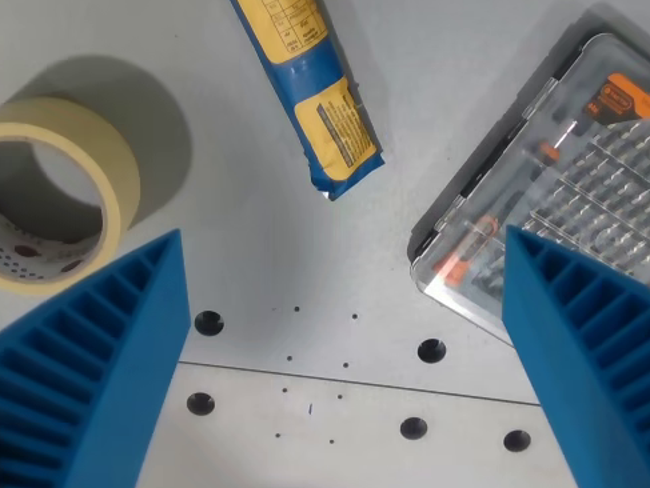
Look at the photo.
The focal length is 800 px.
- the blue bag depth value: 40 cm
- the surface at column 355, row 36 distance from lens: 43 cm
